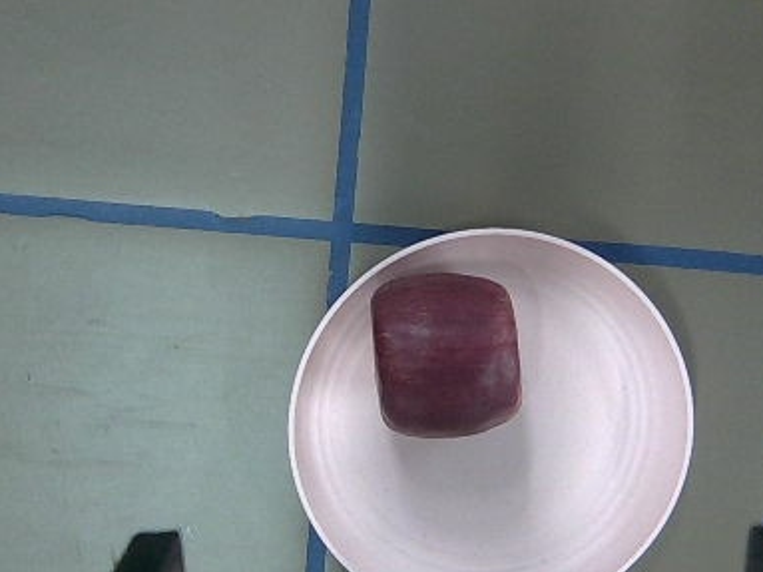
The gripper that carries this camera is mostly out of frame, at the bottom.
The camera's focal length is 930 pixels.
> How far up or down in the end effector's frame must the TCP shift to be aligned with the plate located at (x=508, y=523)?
12.4 centimetres down
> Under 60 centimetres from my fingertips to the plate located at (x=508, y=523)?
Yes
